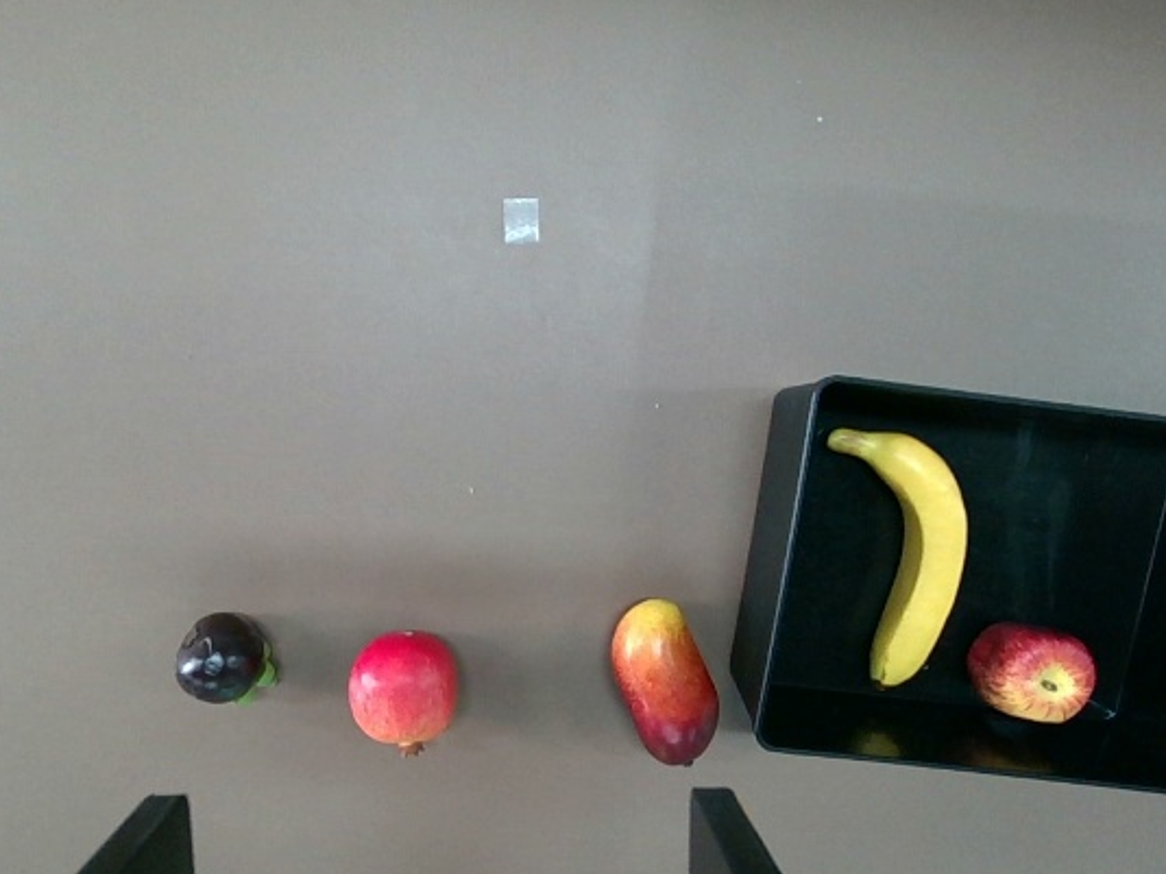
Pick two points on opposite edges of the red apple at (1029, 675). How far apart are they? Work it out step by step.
Actual size ≈ 6.2 cm
Edge pixels: (1020, 715), (1041, 628)
Size in pixels = √((1041 - 1020)² + (715 - 628)²) = 89 px
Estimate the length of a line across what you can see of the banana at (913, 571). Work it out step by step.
Actual size ≈ 15.9 cm
Edge pixels: (887, 432), (929, 654)
Size in pixels = √((929 - 887)² + (654 - 432)²) = 226 px
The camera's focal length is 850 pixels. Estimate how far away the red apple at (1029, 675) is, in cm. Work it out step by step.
Distance = focal length × actual size / size in pixels = 850 × 6.2 / 89 = 59.2 cm
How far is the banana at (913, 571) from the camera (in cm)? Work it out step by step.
Distance = focal length × actual size / size in pixels = 850 × 15.9 / 226 = 59.8 cm
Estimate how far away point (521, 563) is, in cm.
62.3
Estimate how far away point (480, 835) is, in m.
0.659
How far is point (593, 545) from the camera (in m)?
0.621
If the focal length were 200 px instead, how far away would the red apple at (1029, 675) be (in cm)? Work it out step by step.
Distance = focal length × actual size / size in pixels = 200 × 6.2 / 89 = 13.9 cm
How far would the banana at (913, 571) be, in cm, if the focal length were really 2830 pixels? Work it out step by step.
Distance = focal length × actual size / size in pixels = 2830 × 15.9 / 226 = 199.1 cm
